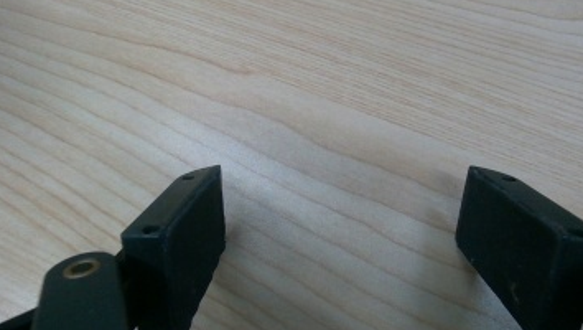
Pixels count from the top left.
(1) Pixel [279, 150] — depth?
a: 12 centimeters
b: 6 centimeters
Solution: a
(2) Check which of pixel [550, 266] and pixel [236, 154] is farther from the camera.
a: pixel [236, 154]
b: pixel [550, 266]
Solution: a
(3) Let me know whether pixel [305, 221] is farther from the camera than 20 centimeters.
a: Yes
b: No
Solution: b
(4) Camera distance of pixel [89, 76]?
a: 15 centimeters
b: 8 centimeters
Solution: a
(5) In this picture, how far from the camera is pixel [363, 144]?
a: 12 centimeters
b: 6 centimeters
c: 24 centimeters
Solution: a
